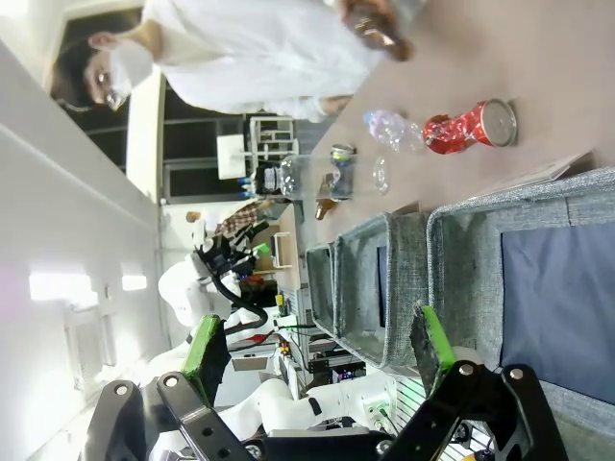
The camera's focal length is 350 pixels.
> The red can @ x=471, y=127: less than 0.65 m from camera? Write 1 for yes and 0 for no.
1
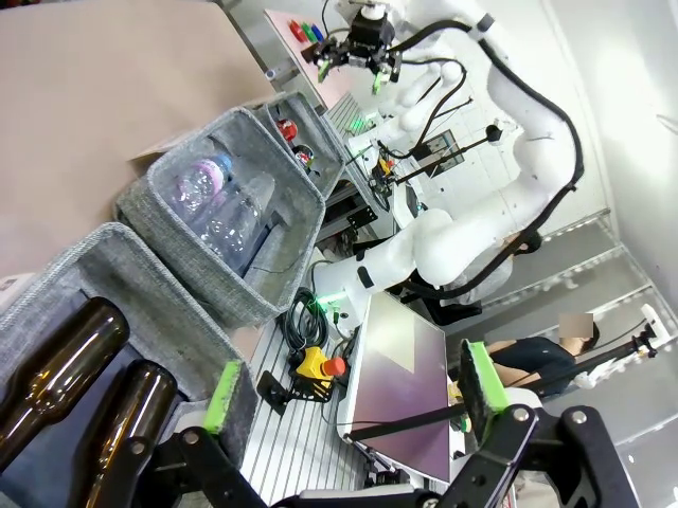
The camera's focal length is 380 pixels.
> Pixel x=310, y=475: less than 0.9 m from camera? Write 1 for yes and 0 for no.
1
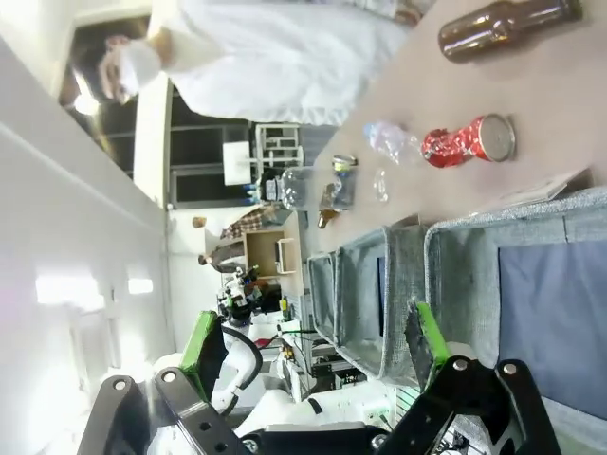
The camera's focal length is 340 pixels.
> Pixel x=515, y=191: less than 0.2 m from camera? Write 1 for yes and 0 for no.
0
